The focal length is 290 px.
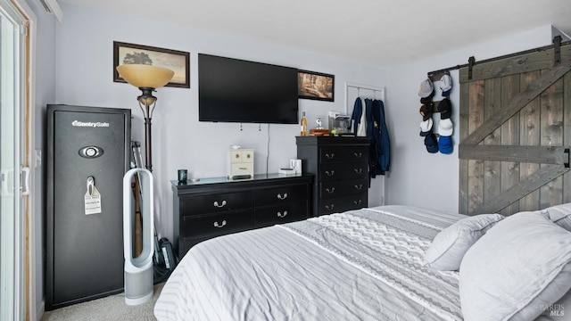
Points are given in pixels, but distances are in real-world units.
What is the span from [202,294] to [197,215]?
1.61 meters

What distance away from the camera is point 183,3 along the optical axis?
2.44 m

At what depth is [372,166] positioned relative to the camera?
13.9 ft

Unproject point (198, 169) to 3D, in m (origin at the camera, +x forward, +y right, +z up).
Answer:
(3.02, -0.92, -0.10)

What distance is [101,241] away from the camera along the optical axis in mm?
2215

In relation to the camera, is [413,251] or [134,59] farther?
[134,59]

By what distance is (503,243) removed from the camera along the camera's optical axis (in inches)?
34.2

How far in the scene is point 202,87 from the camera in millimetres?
2988

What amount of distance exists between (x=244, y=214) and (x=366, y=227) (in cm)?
145

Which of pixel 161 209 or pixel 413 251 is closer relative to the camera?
pixel 413 251

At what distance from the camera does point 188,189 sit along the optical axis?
2.54m

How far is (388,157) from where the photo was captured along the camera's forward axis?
4297 millimetres

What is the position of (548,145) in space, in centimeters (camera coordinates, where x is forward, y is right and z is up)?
(290, 267, 15)

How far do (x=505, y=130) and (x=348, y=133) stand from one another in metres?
1.74

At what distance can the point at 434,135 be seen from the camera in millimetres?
3918

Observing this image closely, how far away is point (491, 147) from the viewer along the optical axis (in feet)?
10.9

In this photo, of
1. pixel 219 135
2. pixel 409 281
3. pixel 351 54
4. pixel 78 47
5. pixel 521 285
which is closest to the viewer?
pixel 521 285

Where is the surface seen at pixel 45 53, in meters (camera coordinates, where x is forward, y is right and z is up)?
(2.14, -1.80, 0.81)

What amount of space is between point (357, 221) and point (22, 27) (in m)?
2.40

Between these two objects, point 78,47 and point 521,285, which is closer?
point 521,285

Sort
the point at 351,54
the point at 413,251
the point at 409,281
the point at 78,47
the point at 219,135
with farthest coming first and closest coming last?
1. the point at 351,54
2. the point at 219,135
3. the point at 78,47
4. the point at 413,251
5. the point at 409,281

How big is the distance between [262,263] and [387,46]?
3.28 meters

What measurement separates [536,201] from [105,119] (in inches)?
164
